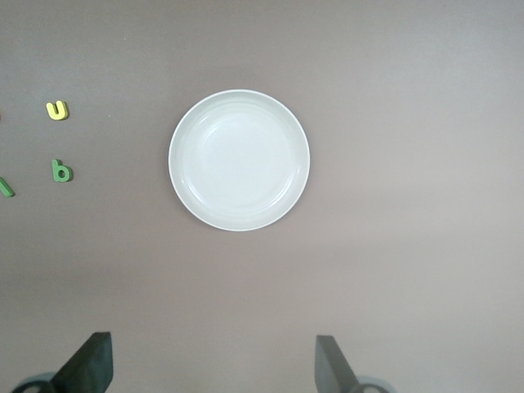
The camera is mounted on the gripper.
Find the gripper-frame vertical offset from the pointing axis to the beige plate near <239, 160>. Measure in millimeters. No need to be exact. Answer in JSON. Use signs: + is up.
{"up_mm": 100}

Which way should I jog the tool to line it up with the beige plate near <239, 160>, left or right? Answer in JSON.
{"value": "right"}

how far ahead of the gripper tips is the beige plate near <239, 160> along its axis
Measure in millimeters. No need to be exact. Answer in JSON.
{"value_mm": 357}

